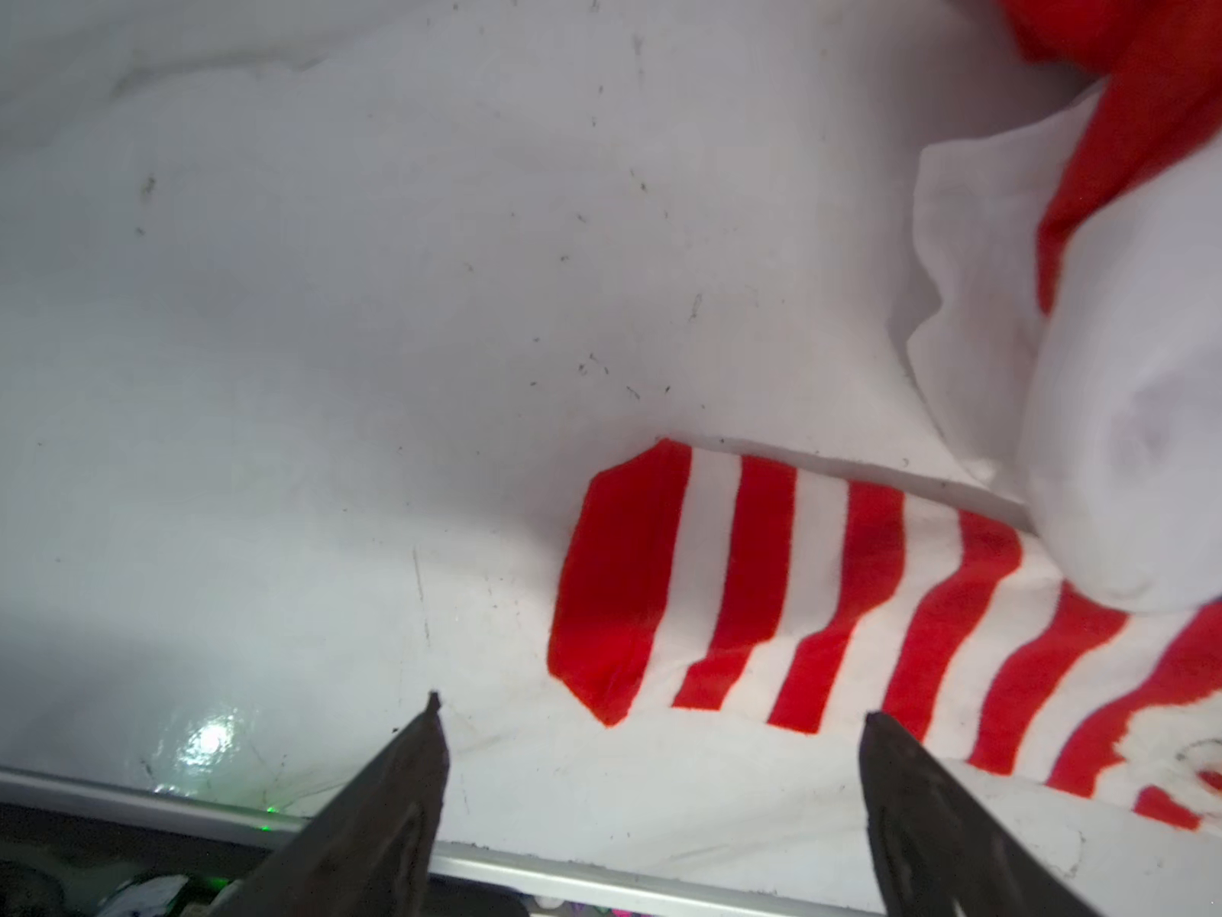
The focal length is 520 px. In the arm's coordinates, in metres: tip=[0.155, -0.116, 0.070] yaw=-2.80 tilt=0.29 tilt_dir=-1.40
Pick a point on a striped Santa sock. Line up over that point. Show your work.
Striped Santa sock: pixel (811, 587)
Where the gripper would land: (653, 635)
Offset right in the picture ≈ 0.041 m
Offset up in the picture ≈ 0.010 m
Picture right, in the arm's axes = (cos(yaw), sin(yaw)) = (cos(-2.80), sin(-2.80)) = (-0.942, -0.335)
Picture up, in the arm's axes = (-sin(yaw), cos(yaw)) = (0.335, -0.942)
Move = offset right · picture right + offset up · picture up = 0.041 · (-0.942, -0.335) + 0.010 · (0.335, -0.942) = (-0.035, -0.023) m
Goal = tip + move = (0.155, -0.116) + (-0.035, -0.023) = (0.120, -0.139) m
Length of the move = √((-0.035)² + (-0.023)²) = 0.042 m
Lined up before moving (within 0.02 m)? 0.042 ≥ 0.02, so no
